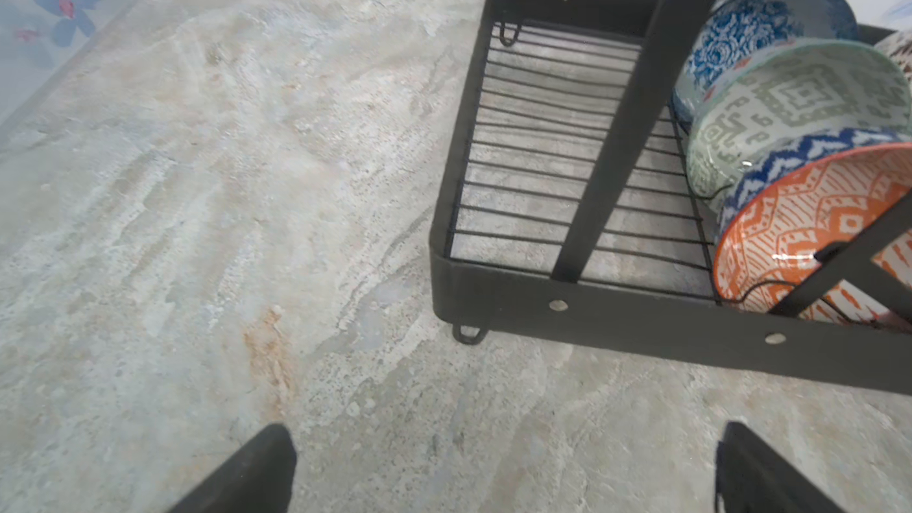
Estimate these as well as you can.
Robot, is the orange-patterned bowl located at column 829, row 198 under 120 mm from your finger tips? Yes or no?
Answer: no
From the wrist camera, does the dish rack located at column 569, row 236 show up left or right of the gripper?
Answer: right
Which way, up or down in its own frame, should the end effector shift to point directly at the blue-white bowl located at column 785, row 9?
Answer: up
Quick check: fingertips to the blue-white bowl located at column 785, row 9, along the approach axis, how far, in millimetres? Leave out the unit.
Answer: 267
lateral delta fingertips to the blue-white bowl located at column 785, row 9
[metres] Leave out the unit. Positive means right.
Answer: +0.202
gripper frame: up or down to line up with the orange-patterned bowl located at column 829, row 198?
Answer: down
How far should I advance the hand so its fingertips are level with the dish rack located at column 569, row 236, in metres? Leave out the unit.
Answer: 0.081
